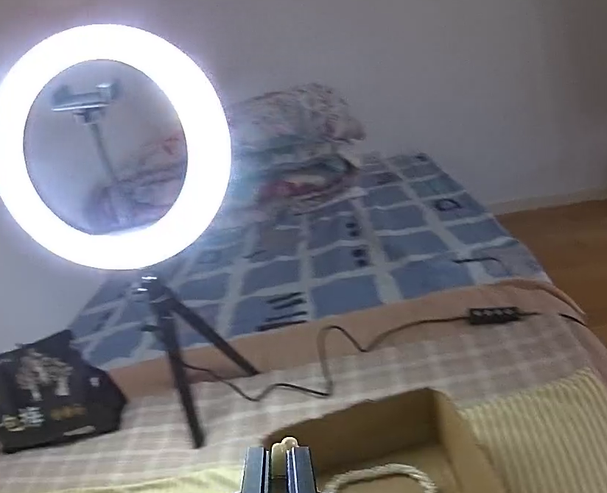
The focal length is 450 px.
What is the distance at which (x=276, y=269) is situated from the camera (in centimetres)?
92.9

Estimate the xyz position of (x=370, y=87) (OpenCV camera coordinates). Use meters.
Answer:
(0.242, -0.582, 1.558)

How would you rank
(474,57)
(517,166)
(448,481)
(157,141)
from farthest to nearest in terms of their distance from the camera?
(517,166) → (474,57) → (157,141) → (448,481)

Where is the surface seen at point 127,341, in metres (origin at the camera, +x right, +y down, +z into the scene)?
(-0.332, 0.171, 0.795)

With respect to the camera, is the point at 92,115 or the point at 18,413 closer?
the point at 92,115

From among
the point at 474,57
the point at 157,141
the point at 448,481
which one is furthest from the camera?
the point at 474,57

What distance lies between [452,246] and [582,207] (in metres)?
1.18

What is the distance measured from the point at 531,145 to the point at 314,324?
4.592 feet

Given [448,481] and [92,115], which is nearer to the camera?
[448,481]

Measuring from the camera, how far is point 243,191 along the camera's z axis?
4.002 ft

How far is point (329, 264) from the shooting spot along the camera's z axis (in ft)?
2.91

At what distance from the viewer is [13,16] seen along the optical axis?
1004mm

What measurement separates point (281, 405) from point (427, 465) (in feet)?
0.66

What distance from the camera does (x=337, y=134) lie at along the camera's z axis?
44.69 inches

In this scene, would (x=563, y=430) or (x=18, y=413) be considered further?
(x=18, y=413)

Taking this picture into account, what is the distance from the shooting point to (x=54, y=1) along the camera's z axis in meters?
1.23

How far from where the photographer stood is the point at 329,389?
0.51 metres

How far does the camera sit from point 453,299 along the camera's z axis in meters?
0.62

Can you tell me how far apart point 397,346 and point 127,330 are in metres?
0.55

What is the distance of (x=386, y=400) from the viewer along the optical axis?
37.8 cm

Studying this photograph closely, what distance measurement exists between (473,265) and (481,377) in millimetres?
305

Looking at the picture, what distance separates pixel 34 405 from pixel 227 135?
0.45 m

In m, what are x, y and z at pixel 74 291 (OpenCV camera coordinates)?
(-0.594, 0.097, 1.071)
